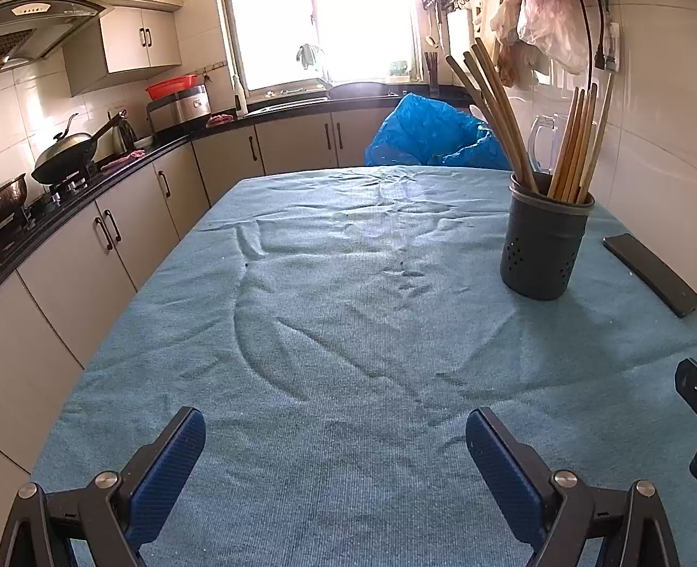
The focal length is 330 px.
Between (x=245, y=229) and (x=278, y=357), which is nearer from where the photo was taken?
(x=278, y=357)

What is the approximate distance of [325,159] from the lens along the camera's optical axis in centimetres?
149.0

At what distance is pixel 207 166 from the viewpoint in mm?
1513

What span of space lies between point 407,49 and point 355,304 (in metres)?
2.035

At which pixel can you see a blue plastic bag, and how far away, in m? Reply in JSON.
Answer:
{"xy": [435, 133], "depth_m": 0.798}

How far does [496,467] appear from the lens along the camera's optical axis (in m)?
0.079

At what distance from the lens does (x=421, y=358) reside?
8.95 inches

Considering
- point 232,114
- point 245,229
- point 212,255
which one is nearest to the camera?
point 212,255

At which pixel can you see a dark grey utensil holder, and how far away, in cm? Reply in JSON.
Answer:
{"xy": [545, 239], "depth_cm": 23.5}

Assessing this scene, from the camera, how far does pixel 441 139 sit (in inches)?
31.83

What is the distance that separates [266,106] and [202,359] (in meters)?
1.980

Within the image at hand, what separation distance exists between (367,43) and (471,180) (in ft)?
5.653

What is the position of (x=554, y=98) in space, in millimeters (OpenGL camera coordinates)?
(588, 546, -678)

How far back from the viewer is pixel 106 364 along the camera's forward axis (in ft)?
0.777

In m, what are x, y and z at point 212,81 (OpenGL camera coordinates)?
(-0.849, 1.332, -1.670)

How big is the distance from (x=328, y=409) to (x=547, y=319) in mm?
202

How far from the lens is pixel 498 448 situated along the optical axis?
0.258ft

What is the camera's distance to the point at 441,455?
0.539 feet
